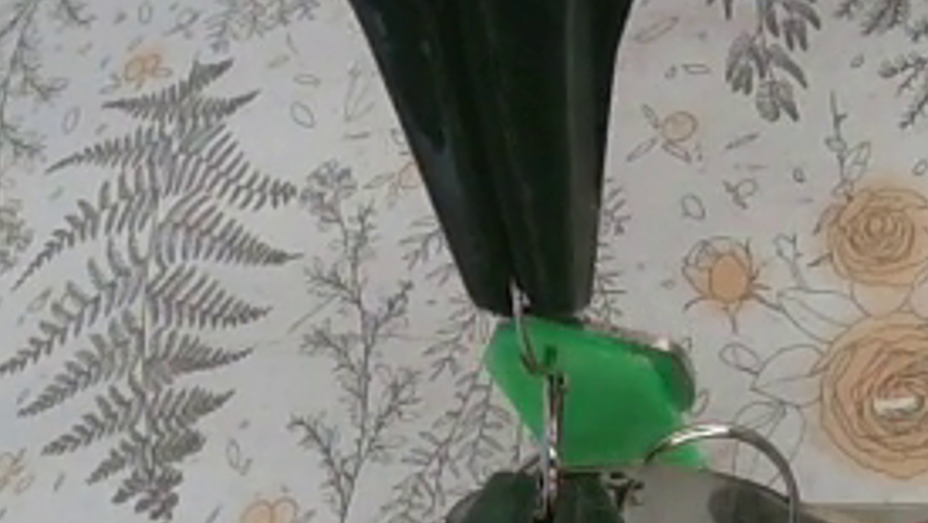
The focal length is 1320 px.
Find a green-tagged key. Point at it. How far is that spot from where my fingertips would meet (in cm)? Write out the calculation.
Where the fingertips would meet: at (538, 498), depth: about 14.9 cm
Green-tagged key: at (625, 382), depth: about 14.4 cm
Forward = object depth - fingertip depth = 14.4 - 14.9 = -0.5 cm
Right of the fingertips: about 1.0 cm
Down from the fingertips: about -1.3 cm
Total distance = sqrt(forward^2 + right^2 + down^2) = sqrt((-0.5)^2 + 1.0^2 + (-1.3)^2) = 1.7 cm
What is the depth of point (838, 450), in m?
0.291
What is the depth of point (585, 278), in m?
0.137
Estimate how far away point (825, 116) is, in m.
0.331
